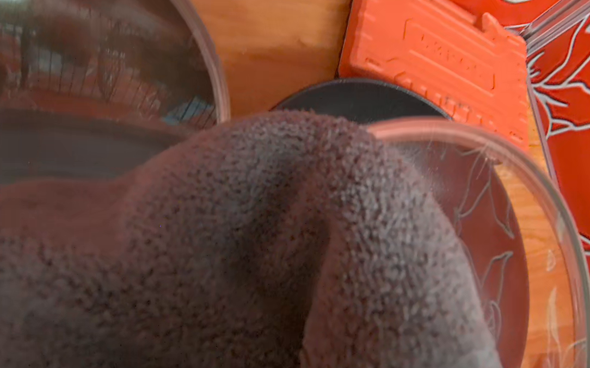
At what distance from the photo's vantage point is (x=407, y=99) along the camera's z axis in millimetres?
354

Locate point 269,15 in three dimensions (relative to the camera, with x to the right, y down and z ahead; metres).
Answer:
(-0.027, -0.185, 0.432)

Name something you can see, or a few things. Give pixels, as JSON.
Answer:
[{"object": "dark grey cloth", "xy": [151, 313]}]

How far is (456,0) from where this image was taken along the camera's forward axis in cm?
53.5

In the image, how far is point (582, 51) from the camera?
0.550 meters

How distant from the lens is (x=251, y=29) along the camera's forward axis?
1.374 ft

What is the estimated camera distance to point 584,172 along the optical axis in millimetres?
551

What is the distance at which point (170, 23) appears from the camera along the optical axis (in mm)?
291

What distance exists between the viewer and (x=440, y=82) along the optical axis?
415 mm

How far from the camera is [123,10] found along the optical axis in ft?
0.982
